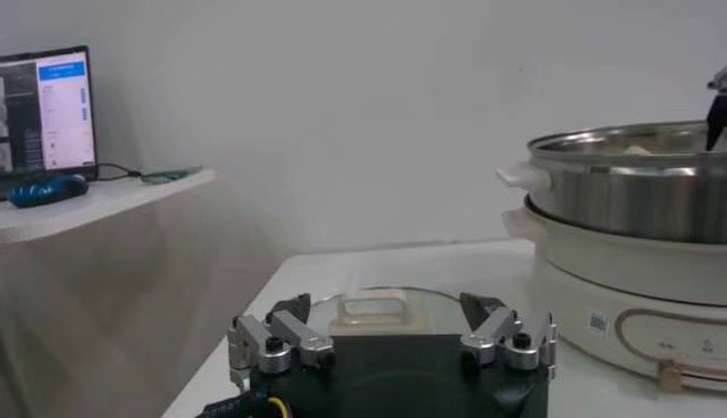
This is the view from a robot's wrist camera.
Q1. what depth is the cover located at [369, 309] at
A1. about 18.8 inches

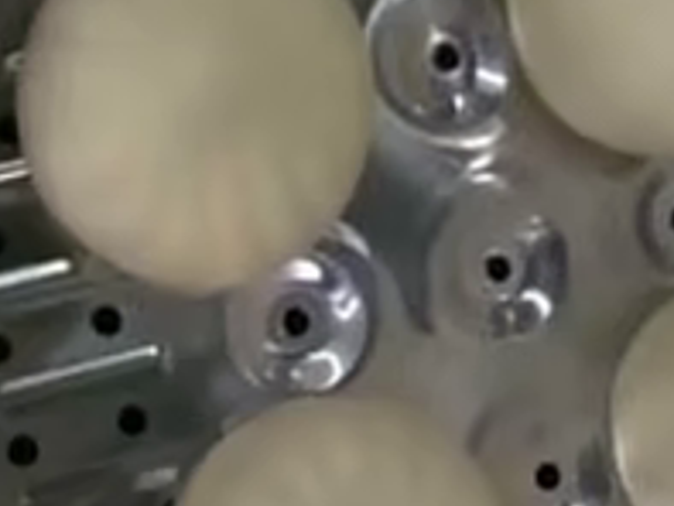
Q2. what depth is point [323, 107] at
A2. about 8.7 inches

